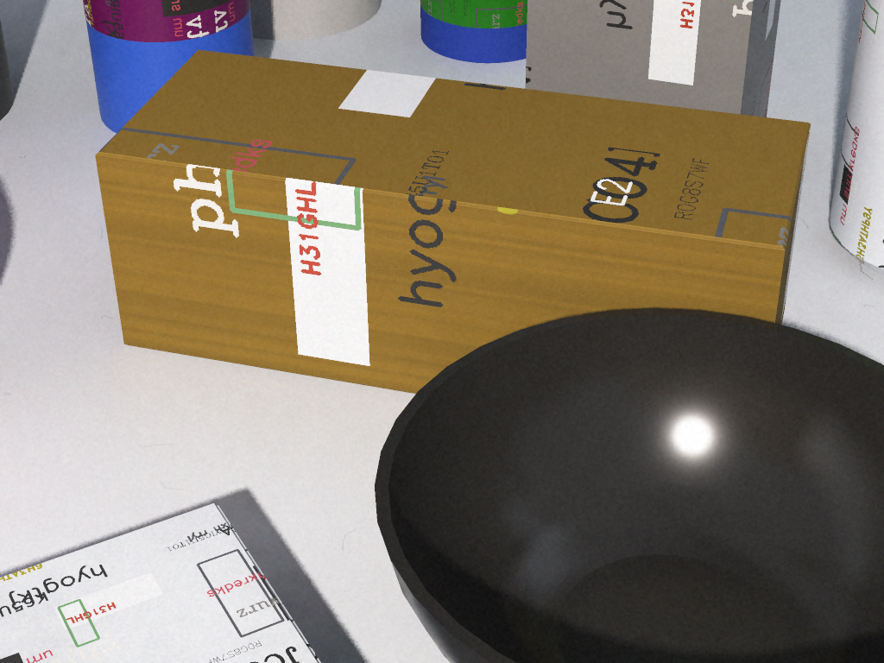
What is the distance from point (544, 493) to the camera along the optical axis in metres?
0.387

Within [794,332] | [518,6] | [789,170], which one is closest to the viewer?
[794,332]

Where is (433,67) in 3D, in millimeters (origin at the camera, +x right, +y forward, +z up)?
(-3, 622, 105)

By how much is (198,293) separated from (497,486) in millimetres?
116

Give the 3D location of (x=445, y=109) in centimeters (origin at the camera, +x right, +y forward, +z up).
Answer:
(0.1, 44.8, 6.4)

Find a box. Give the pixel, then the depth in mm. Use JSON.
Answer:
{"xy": [427, 215], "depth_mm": 409}

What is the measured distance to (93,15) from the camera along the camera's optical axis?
0.554 meters

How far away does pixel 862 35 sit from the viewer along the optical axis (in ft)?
1.530

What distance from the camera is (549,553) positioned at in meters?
0.382

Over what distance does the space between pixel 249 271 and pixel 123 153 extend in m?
0.047

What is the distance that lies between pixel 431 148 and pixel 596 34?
0.103 metres

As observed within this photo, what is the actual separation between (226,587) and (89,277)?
0.182 metres

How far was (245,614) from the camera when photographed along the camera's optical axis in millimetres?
337

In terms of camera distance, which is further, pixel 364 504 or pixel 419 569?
pixel 364 504

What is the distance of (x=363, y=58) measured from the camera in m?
0.629

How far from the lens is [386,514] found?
12.95 inches

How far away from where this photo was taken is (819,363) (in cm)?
38.0

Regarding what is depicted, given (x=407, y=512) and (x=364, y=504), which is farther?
(x=364, y=504)
